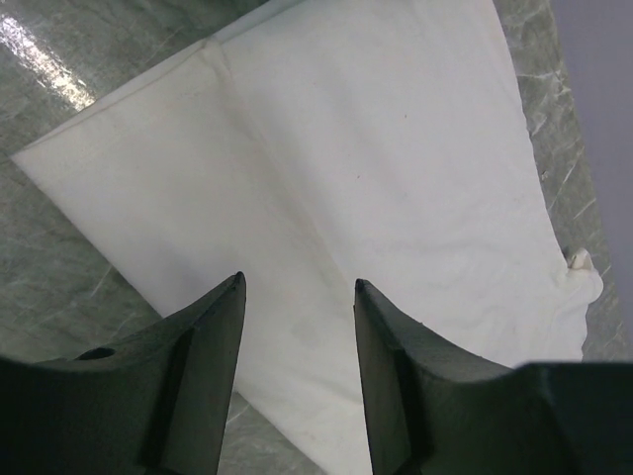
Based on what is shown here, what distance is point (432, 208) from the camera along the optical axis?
350 mm

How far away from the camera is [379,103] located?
29.4 centimetres

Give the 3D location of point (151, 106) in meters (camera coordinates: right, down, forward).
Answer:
(-0.089, -0.073, 0.209)

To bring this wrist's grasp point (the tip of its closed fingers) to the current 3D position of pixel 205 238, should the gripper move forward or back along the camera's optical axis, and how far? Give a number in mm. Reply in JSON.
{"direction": "forward", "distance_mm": 91}

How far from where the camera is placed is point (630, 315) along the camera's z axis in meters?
0.681

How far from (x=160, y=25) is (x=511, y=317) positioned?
464 mm

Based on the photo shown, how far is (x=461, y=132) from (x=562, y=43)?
0.628 feet

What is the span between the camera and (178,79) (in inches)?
8.43

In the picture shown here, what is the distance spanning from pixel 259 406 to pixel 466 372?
0.252 meters

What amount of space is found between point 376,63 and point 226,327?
240 millimetres

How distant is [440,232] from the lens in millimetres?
363

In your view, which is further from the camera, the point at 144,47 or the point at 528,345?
the point at 528,345

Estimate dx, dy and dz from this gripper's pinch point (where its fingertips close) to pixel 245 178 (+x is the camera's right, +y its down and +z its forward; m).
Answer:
(-0.038, -0.057, 0.098)

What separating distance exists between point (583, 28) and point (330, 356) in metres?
0.419

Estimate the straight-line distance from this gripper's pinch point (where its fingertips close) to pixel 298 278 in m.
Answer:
0.135

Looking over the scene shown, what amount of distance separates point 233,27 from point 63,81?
0.097 meters

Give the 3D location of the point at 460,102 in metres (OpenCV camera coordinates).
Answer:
(0.130, -0.123, 0.344)

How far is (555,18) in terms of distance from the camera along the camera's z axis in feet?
1.325

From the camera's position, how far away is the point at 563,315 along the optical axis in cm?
54.8

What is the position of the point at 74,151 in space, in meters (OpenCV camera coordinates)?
(-0.122, -0.045, 0.194)

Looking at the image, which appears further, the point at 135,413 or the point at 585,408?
the point at 135,413

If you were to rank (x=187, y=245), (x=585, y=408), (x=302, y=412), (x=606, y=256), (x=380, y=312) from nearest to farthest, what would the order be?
(x=585, y=408) < (x=380, y=312) < (x=187, y=245) < (x=302, y=412) < (x=606, y=256)

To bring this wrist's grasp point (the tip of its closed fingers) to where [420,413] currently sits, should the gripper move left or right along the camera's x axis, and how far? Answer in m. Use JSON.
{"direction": "right", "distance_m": 0.023}

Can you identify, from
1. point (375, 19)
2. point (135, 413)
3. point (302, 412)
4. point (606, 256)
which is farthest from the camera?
point (606, 256)

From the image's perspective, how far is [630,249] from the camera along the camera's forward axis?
0.568m

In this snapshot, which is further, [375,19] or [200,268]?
[375,19]

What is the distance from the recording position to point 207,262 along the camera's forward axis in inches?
9.60
